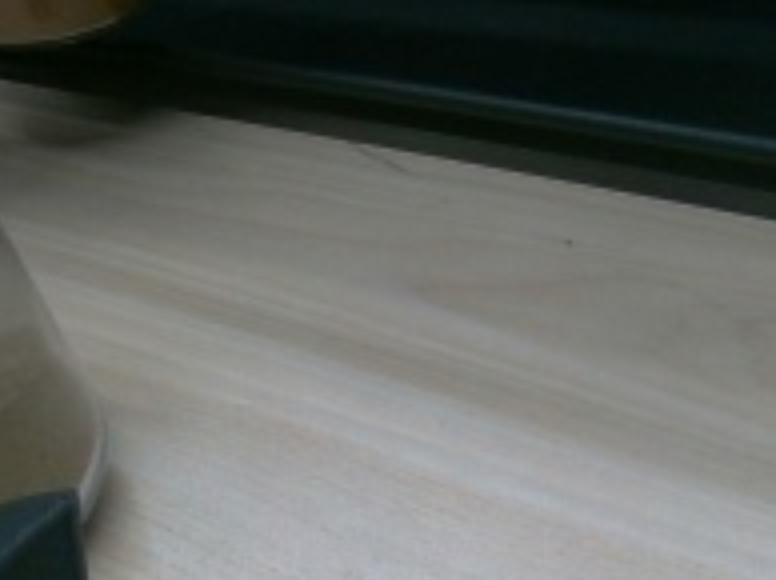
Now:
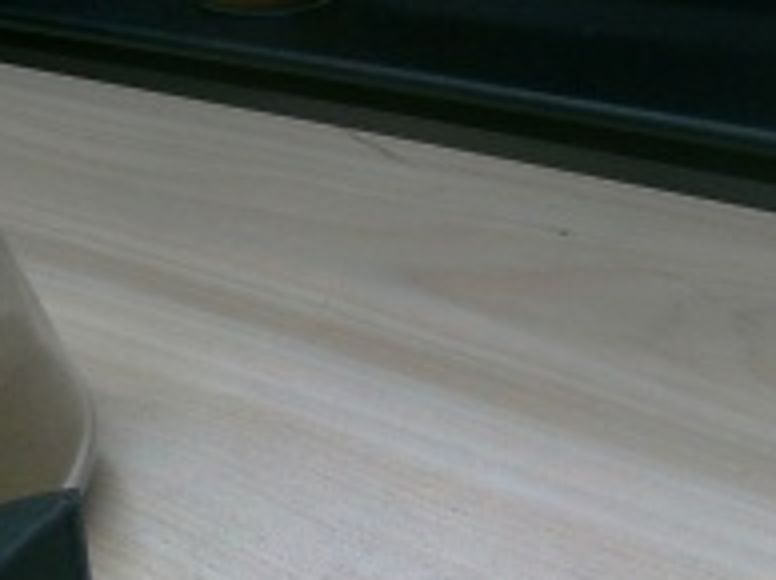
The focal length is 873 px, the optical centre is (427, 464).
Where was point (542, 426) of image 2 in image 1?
[547, 434]
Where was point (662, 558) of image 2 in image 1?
[666, 564]
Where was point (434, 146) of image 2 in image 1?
[440, 158]
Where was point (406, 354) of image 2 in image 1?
[412, 364]
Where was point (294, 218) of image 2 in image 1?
[302, 231]
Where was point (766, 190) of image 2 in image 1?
[770, 199]
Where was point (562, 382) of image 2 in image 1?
[567, 390]
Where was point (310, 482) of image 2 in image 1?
[317, 490]
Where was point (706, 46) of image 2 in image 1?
[709, 57]
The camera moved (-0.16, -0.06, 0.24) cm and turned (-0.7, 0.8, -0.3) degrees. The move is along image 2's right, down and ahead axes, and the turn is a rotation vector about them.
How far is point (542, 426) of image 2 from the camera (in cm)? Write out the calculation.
In image 1: (547, 434)
Lens distortion: small
Corrected for the turn = (547, 434) rotated by (0.7, -0.8, 0.3) degrees = (535, 424)
Shift in x = 535 − 542 = -7 px, too small to triangulate
Estimated depth ≈ 22.1 cm
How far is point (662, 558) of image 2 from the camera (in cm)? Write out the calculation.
In image 1: (666, 564)
Lens distortion: small
Corrected for the turn = (666, 564) rotated by (0.7, -0.8, 0.3) degrees = (652, 554)
Shift in x = 652 − 662 = -10 px
Pixels from centre = 652 − 427 = 225 px
Depth = (focal length × move right − pixels from centre × move ahead) ÷ shift = (873 × (-0.16) − 225 × 0.24) ÷ (-10) = (-139.68 − 54) ÷ (-10) = -193.68 ÷ (-10) = 19.4 cm
